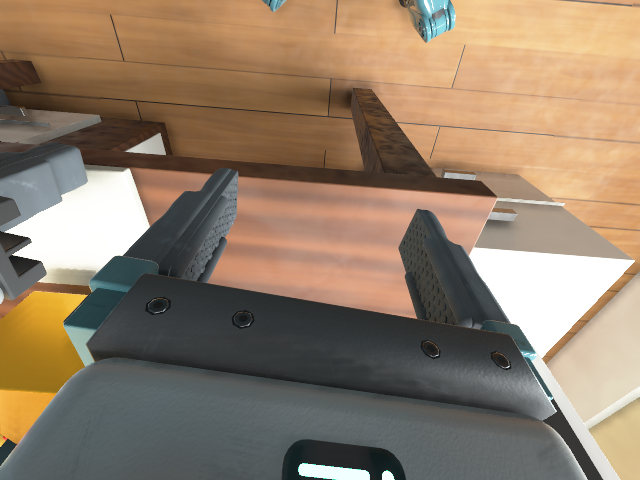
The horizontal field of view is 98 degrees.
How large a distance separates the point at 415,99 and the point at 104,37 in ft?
3.092

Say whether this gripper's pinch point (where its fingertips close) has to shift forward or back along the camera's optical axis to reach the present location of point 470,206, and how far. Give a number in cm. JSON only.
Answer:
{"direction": "forward", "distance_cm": 8.7}

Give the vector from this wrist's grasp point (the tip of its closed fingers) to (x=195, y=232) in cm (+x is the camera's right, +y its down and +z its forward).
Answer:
(-4.6, 1.3, -5.7)

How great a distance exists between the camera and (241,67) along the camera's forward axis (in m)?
0.841

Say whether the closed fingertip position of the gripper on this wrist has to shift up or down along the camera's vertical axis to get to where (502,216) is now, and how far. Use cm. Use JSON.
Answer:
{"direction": "up", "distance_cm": 4.2}

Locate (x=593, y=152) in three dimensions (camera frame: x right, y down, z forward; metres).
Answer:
(0.928, -0.297, 0.943)

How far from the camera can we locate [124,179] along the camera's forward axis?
0.228 m

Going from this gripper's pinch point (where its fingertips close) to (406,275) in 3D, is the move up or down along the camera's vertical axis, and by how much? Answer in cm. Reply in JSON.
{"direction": "down", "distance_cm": 3.3}

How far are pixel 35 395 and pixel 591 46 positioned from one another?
4.243 ft

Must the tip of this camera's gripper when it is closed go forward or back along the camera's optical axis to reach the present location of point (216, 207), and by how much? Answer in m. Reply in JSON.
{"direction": "back", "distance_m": 0.042}

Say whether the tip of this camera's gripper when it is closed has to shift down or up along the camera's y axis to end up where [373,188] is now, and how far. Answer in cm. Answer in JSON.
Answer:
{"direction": "up", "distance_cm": 2.8}

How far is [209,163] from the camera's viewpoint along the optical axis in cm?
25.0

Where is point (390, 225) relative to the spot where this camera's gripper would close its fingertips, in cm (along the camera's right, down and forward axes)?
(6.2, 0.2, 10.2)

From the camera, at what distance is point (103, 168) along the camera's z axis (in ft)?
0.743

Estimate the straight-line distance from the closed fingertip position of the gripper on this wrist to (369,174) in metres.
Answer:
0.119

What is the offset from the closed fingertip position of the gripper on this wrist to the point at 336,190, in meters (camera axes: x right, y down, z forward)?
(0.011, -0.027, 0.083)

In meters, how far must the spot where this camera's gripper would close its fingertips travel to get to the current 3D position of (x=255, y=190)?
0.108

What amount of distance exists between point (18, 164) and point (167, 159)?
0.099m

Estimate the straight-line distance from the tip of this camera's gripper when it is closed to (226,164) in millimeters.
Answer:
141

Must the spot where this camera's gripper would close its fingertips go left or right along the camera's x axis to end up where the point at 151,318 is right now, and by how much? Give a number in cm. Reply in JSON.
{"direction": "left", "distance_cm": 3.7}
